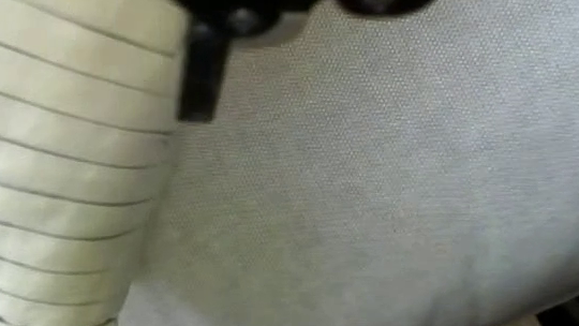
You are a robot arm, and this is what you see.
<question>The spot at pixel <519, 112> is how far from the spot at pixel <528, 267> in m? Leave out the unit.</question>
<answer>0.071</answer>
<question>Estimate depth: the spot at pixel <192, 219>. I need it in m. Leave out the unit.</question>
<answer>0.334</answer>
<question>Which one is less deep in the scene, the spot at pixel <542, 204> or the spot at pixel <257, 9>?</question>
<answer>spot at pixel <257, 9></answer>
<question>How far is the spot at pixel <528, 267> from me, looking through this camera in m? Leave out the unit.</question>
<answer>0.360</answer>
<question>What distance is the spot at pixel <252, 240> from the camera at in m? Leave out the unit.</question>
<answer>0.339</answer>
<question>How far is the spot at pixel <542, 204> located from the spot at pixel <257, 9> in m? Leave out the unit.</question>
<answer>0.259</answer>
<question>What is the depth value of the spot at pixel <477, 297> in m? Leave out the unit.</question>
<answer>0.365</answer>
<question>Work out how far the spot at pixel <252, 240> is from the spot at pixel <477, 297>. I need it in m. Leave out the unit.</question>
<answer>0.102</answer>
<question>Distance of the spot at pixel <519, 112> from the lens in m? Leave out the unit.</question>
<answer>0.331</answer>
